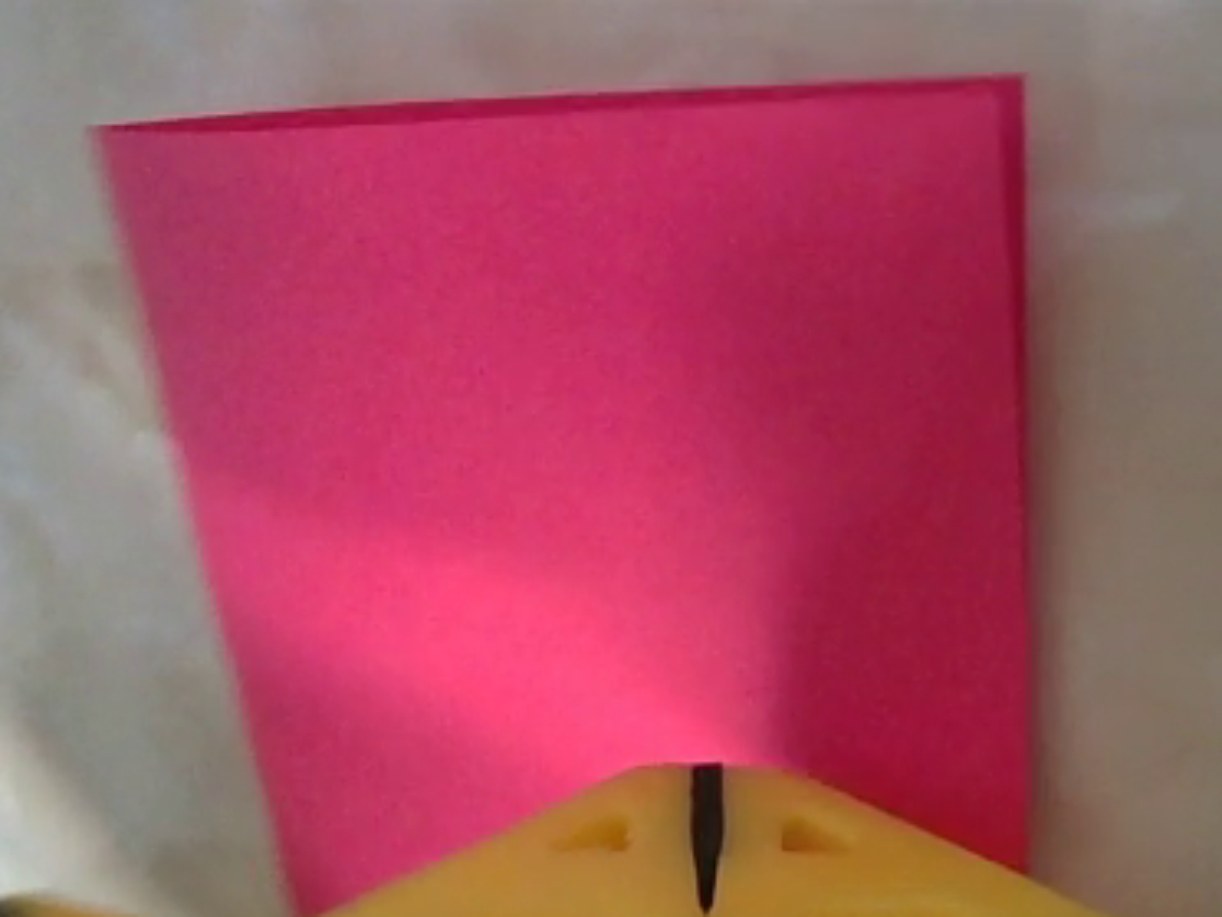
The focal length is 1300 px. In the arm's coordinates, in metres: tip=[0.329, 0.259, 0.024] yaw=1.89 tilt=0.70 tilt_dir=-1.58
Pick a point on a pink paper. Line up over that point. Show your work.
Pink paper: at (596, 419)
Going straight down, the gripper lands at: (778, 787)
Error right in the image ≈ -0.015 m
Error up in the image ≈ 0.028 m
Image right, in the arm's axes = (cos(yaw), sin(yaw)) = (cos(1.89), sin(1.89)) = (-0.314, 0.949)
Image up, in the arm's axes = (-sin(yaw), cos(yaw)) = (-0.949, -0.314)
Move = error right × image right + error up × image up = -0.015 × (-0.314, 0.949) + 0.028 × (-0.949, -0.314) = (-0.022, -0.023) m
Goal = tip + move = (0.329, 0.259) + (-0.022, -0.023) = (0.307, 0.236) m
Distance to move = √((-0.022)² + (-0.023)²) = 0.032 m
Lined up already (within 0.02 m)? 0.032 ≥ 0.02, so no
